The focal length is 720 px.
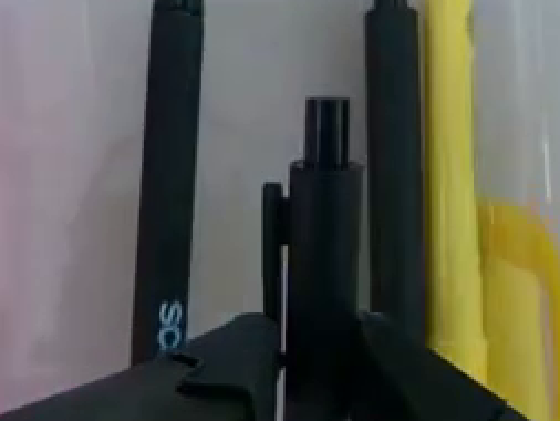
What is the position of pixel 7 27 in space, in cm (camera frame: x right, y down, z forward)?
(-5.4, -3.6, 13.7)

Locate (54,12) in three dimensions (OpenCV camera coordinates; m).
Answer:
(-0.045, -0.039, 0.138)

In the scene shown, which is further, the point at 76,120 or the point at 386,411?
the point at 76,120

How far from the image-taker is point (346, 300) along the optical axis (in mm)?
100

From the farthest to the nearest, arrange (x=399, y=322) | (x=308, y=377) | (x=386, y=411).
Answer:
(x=399, y=322) > (x=308, y=377) > (x=386, y=411)

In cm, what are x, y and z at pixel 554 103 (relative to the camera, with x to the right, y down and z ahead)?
(5.6, -2.2, 15.4)

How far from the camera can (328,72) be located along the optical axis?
0.147 meters

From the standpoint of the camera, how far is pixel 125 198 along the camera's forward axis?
0.138 m

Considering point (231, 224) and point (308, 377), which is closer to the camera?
point (308, 377)

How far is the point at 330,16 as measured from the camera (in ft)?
0.484

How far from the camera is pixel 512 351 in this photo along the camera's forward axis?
0.136m

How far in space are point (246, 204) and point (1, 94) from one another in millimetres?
53

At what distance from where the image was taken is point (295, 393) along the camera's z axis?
0.315 feet

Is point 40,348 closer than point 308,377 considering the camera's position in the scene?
No

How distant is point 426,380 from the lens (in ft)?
0.270

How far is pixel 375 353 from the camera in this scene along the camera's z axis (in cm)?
9.0

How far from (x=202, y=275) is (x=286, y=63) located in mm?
46

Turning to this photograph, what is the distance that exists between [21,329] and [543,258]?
0.104 metres

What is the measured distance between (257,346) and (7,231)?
0.219 feet

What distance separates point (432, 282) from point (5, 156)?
0.084 metres

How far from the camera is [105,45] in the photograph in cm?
14.0

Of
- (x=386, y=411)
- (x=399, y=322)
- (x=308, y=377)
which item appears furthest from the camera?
(x=399, y=322)
